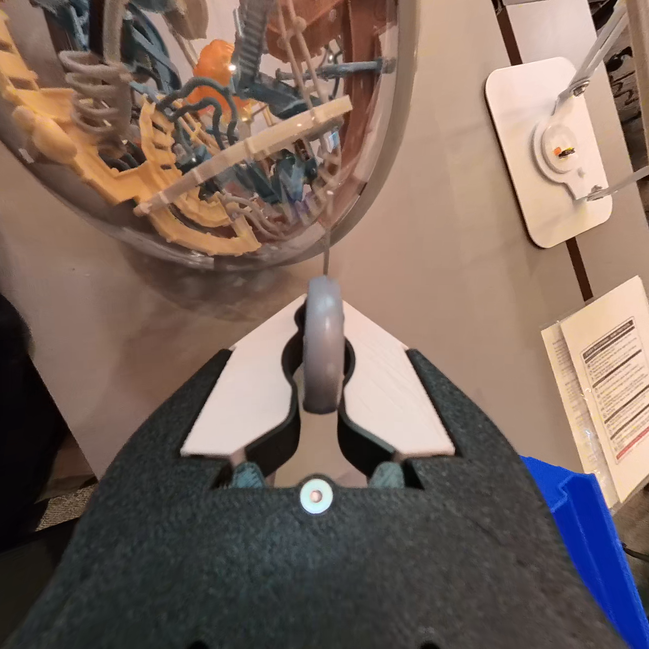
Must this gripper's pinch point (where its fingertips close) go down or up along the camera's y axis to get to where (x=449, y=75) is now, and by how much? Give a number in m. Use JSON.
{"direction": "up", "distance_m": 0.274}

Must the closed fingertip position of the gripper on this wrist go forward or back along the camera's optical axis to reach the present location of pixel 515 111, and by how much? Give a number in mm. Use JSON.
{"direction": "forward", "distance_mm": 186}

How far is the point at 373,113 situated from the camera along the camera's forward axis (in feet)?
0.378

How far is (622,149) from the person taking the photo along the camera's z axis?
1.304 feet

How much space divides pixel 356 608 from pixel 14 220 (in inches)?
12.30

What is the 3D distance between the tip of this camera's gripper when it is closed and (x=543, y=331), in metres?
0.348

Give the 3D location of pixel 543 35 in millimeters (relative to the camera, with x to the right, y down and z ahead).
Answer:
(288, -379, 357)

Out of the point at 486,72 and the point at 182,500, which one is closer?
the point at 182,500

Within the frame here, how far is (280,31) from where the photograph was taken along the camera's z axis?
3.71 inches

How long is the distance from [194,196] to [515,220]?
37.7 centimetres

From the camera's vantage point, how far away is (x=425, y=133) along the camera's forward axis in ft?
1.004

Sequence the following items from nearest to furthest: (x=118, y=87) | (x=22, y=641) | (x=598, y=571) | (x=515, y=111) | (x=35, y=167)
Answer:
1. (x=22, y=641)
2. (x=118, y=87)
3. (x=35, y=167)
4. (x=598, y=571)
5. (x=515, y=111)

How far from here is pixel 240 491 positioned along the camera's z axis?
0.053 metres

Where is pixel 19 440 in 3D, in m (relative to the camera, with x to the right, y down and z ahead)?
(-0.238, 0.091, 0.212)

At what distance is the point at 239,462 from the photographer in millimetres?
63

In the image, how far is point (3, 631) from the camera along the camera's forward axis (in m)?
0.240

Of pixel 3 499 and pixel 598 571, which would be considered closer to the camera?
pixel 3 499

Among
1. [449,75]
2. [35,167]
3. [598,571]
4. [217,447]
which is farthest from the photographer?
[449,75]

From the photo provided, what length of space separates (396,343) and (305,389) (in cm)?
3.8

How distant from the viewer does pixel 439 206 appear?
1.022 feet

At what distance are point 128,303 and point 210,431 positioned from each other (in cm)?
21.0

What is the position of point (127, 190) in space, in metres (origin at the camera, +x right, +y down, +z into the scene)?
(-0.084, -0.057, 0.116)

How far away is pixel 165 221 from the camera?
0.128 metres

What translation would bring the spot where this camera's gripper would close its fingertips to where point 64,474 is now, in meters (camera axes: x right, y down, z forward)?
(-0.258, 0.164, 0.118)

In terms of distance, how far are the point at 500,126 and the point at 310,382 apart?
420mm

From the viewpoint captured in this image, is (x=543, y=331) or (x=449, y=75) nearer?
(x=449, y=75)

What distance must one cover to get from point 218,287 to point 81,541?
21.4cm
